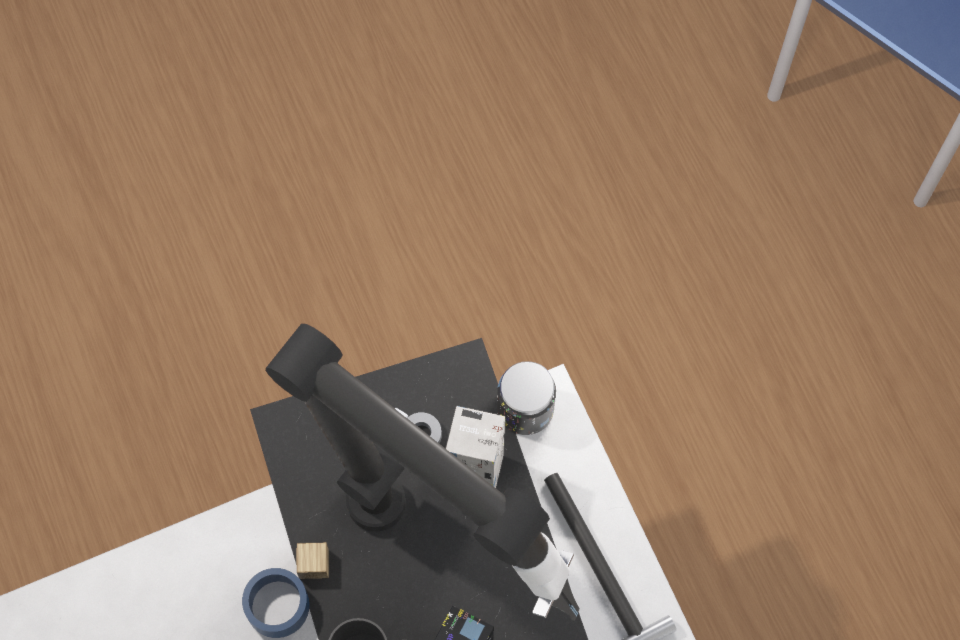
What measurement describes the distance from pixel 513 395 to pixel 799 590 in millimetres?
980

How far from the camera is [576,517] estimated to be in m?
2.699

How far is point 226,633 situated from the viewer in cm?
266.1

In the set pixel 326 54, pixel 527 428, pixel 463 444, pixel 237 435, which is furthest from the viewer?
pixel 326 54

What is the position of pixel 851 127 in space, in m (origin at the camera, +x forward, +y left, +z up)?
(3.740, -0.783, 0.406)

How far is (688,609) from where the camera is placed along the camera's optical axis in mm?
3368

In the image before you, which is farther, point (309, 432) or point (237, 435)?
point (237, 435)

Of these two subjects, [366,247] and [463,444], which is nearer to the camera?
[463,444]

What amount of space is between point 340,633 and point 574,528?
15.33 inches

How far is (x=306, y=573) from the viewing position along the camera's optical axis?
2657 mm

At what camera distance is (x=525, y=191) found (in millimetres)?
3686

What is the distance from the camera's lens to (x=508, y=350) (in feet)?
11.675

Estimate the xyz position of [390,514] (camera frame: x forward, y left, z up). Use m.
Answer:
(2.690, 0.136, -0.295)

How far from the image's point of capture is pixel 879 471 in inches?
136.49

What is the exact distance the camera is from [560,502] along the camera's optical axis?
271.0 centimetres

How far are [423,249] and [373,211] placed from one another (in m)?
0.135

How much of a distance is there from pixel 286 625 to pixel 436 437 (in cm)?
37.1

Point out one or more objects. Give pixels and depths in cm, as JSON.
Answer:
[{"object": "jar", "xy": [526, 398], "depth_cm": 268.1}]
